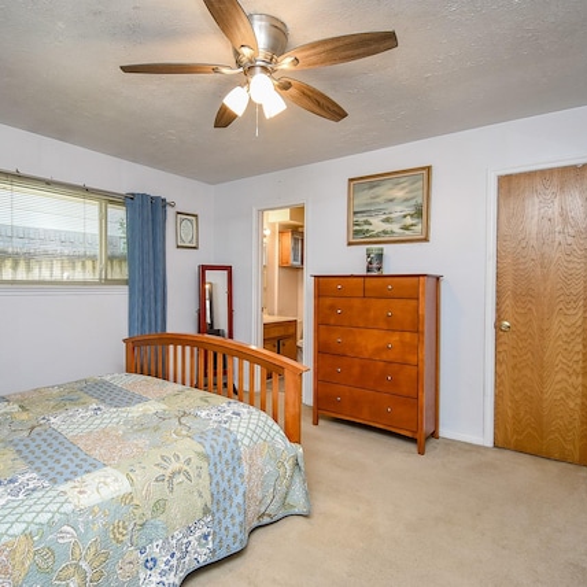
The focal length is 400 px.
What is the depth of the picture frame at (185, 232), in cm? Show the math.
Opposite edges: (187, 212), (186, 248)
Actual size ≈ 40.4 cm
Size in pixels = sqrt((187 - 186)^2 + (248 - 212)^2) = 36 px
Distance from the camera = focal length * actual size / size in pixels = 400 * 40.4 / 36 = 448.9 cm
